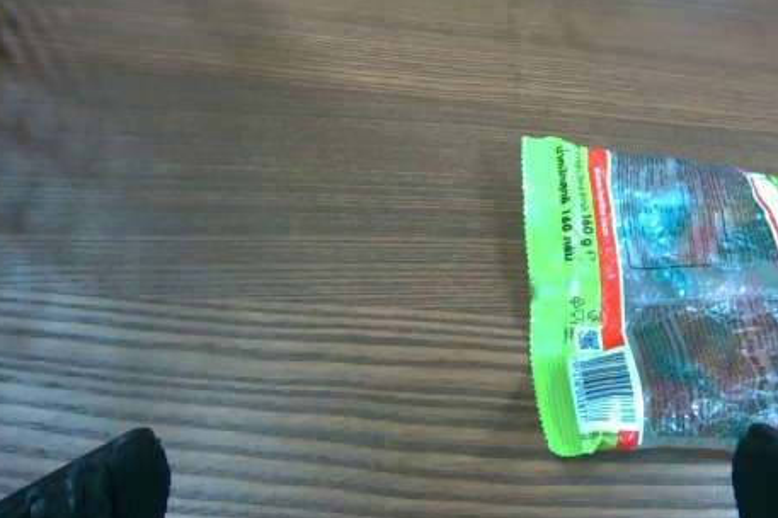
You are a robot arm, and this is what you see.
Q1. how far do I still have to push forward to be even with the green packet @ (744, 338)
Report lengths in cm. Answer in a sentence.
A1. The forward distance from the fingertips along the gripper's axis to the green packet @ (744, 338) is 10.1 cm.

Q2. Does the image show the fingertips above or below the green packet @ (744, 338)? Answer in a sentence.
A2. The fingertips appear below the green packet @ (744, 338) in the image.

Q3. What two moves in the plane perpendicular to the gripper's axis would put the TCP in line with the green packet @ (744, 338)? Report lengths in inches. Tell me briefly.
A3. The gripper should go 4.3 in right and 1.7 in down.

